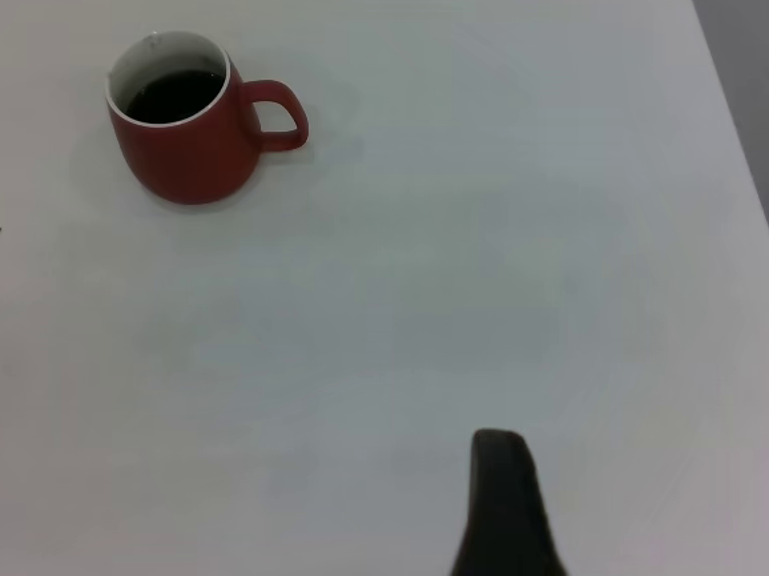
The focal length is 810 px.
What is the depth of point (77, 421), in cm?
50.1
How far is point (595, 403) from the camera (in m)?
0.500
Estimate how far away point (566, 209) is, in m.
0.568
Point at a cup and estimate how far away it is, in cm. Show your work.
Pixel: (188, 149)
Edges: (147, 36), (246, 182)
Size in pixels = sqrt((246 - 147)^2 + (182 - 36)^2) = 176 px
Real size: about 11.3 cm
Depth = focal length * real size / size in pixels = 810 * 11.3 / 176 = 52.0 cm
